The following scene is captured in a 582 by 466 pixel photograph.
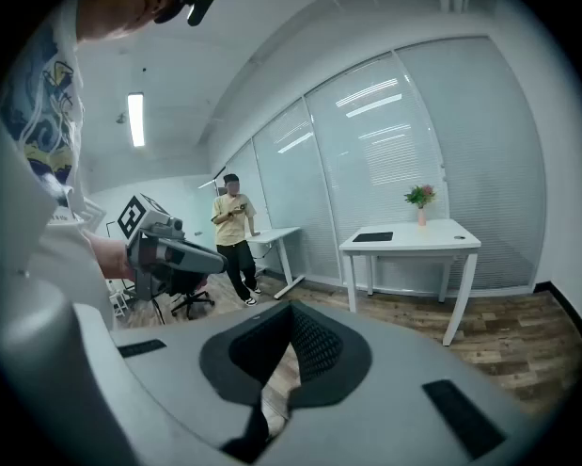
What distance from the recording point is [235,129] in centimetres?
262.2

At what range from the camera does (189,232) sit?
3.386m

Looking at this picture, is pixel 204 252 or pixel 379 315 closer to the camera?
pixel 204 252

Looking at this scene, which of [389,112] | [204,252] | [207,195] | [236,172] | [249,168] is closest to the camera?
[204,252]

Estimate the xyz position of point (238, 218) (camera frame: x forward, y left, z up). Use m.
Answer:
(1.790, 0.688, 0.182)

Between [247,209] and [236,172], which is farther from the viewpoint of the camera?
[236,172]

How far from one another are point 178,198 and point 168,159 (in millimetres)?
1203

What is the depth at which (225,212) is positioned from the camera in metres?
1.695

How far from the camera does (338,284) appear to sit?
1.791 metres

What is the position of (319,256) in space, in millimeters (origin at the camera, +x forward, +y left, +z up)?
(1937, -390, -328)

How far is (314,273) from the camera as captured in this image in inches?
81.41

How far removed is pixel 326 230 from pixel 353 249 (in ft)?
2.824

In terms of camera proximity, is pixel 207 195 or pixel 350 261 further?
pixel 207 195

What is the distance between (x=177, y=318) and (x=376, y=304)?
263.9 centimetres

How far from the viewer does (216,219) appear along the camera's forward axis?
5.453ft

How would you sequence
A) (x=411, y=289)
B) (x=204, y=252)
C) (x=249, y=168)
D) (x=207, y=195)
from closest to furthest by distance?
(x=204, y=252)
(x=411, y=289)
(x=249, y=168)
(x=207, y=195)

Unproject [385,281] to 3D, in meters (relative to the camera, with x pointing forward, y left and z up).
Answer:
(1.360, -1.048, -0.549)

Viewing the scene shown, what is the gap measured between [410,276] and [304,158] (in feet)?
6.057

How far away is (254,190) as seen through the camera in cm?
260.8

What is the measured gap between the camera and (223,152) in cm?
317.3

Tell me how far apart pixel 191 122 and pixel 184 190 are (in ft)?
5.999

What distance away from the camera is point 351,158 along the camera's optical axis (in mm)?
1319

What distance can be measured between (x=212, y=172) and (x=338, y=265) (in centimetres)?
437.3
